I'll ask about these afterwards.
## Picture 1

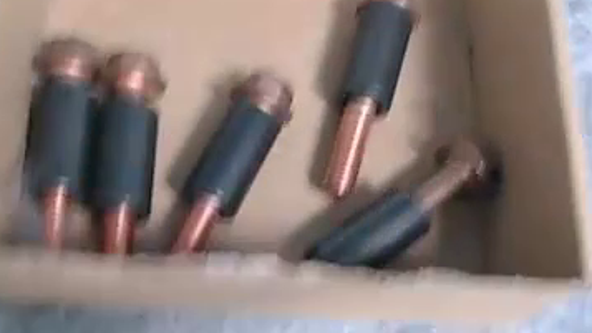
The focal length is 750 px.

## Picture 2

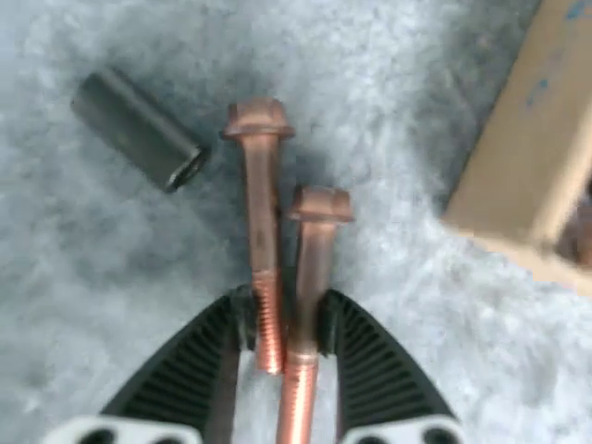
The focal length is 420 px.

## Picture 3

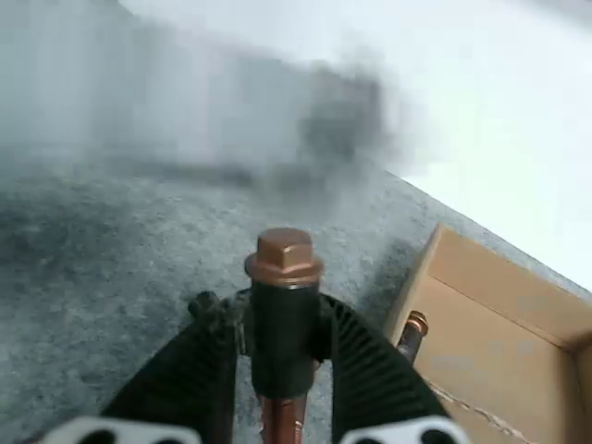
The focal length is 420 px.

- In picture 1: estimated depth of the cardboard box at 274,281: 7 inches
